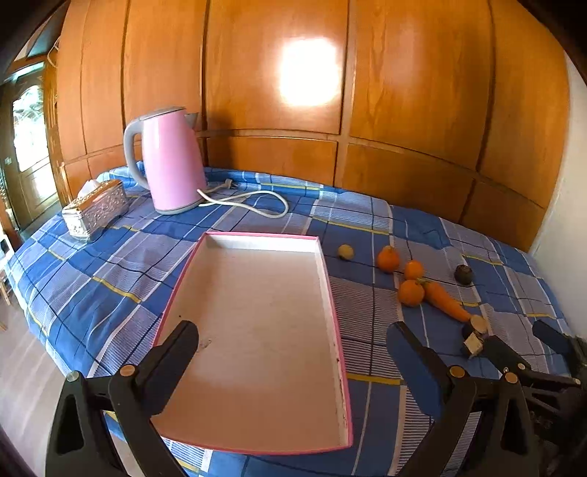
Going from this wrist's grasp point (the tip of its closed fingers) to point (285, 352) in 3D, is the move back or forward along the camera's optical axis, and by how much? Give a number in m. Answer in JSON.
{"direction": "forward", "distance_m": 0.098}

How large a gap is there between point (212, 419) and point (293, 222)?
1.217 feet

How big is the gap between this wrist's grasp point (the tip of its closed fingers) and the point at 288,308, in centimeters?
15.0

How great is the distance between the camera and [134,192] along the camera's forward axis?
0.597 meters

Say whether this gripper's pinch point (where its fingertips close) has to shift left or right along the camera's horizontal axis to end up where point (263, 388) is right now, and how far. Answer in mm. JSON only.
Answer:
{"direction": "left", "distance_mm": 26}

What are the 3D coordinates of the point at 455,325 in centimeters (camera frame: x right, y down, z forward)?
(24.7, 10.5, 26.1)

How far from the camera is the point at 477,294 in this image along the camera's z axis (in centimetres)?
30.2

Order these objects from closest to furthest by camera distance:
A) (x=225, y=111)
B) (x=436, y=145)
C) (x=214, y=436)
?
(x=214, y=436)
(x=436, y=145)
(x=225, y=111)

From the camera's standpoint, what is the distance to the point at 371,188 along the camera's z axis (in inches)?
21.52

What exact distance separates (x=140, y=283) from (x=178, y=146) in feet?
0.975

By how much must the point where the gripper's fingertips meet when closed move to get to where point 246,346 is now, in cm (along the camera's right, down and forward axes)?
(-4.9, 6.5, 10.0)

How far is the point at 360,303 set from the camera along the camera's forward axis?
294mm

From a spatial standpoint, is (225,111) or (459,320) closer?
(459,320)

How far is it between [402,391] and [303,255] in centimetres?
24.6

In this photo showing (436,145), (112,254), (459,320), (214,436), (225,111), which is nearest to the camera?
(214,436)

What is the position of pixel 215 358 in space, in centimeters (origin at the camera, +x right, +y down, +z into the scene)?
(-8.0, 11.0, 21.4)

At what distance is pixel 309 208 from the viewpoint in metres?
0.493

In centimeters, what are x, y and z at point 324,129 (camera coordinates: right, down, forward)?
(8.3, -31.0, 48.7)

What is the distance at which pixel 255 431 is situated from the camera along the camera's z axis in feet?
0.515

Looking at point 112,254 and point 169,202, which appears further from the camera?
point 169,202

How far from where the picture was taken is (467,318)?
0.845ft

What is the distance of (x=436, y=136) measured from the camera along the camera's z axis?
16.28 inches

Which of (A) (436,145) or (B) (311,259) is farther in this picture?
(A) (436,145)

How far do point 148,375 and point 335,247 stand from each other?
366mm

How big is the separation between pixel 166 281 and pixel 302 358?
0.224m

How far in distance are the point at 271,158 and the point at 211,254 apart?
0.342 m

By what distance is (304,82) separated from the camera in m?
0.422
